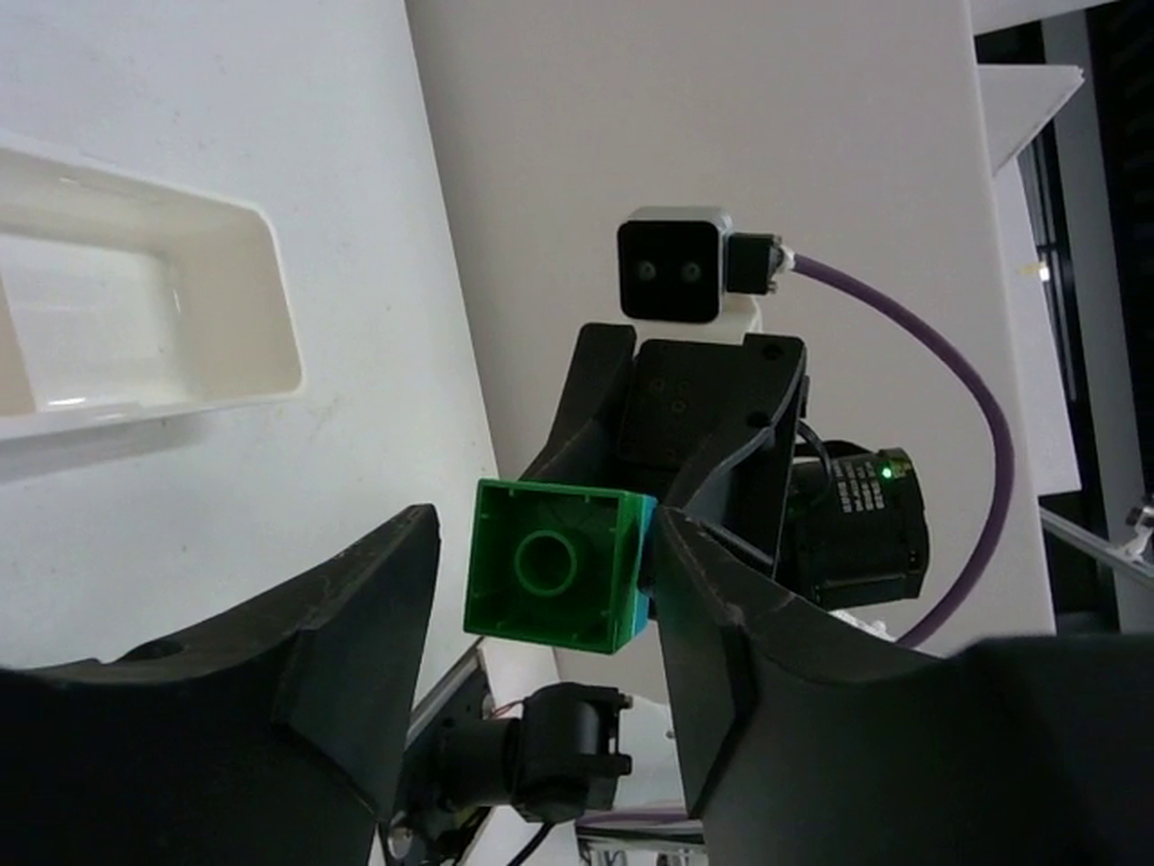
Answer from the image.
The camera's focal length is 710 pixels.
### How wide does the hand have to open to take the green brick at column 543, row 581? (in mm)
36 mm.

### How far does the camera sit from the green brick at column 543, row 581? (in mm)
148 mm.

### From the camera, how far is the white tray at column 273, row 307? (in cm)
35.9 cm.

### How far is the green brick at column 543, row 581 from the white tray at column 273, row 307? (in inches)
10.9 in.

